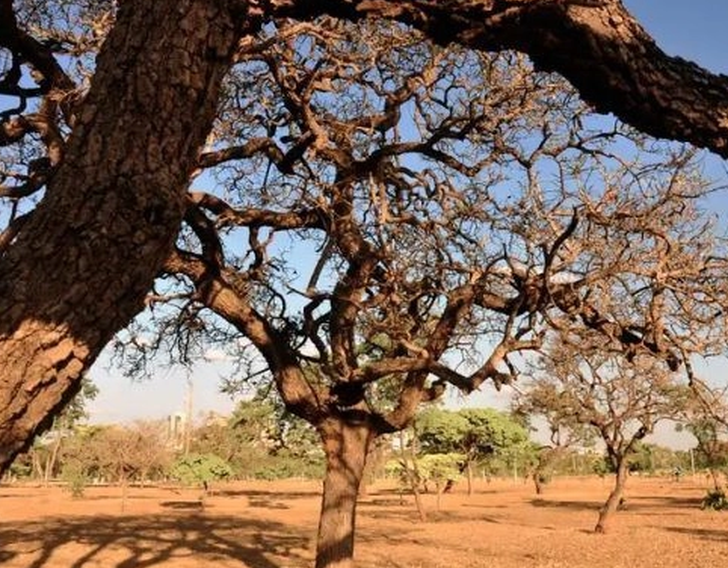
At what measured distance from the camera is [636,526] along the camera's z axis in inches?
887

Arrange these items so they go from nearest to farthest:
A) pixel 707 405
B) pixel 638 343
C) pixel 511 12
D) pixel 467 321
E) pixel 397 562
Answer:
1. pixel 511 12
2. pixel 707 405
3. pixel 638 343
4. pixel 467 321
5. pixel 397 562

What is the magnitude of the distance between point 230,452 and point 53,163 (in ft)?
181

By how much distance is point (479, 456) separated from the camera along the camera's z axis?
49.8 metres

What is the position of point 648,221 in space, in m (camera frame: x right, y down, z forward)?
(3.64, -0.80, 8.26)

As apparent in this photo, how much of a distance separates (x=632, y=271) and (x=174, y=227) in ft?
23.4

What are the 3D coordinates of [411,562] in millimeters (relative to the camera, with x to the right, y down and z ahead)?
(1063, 6185, 14539)

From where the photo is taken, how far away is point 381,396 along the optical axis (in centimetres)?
1955

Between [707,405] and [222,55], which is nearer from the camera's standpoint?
[222,55]

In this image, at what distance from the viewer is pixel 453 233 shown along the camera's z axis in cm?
909

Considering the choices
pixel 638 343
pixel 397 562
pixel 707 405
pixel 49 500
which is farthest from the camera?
pixel 49 500

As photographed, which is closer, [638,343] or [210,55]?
[210,55]

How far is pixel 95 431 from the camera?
2430 inches

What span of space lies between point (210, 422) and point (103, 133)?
7432 centimetres

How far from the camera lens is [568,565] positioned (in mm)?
13905

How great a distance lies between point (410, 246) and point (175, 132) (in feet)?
24.1

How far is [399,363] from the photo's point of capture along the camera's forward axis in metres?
8.52

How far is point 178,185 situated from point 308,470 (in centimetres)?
6851

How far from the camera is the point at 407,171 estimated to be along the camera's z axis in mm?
9351

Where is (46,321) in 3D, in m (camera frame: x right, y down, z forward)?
(-0.79, 0.09, 1.71)

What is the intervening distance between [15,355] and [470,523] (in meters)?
25.3

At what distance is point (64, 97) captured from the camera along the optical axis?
5971 mm

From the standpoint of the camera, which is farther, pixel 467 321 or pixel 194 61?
pixel 467 321
